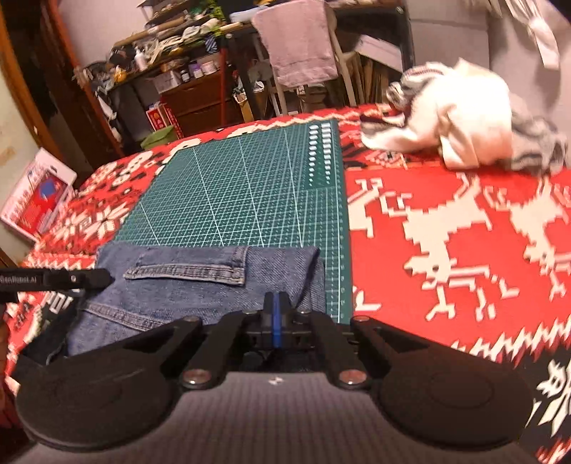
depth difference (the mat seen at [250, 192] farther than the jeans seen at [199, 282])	122 mm
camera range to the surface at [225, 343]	74 mm
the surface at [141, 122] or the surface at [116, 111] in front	The surface at [116, 111]
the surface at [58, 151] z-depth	1286 mm
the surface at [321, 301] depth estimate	172 mm
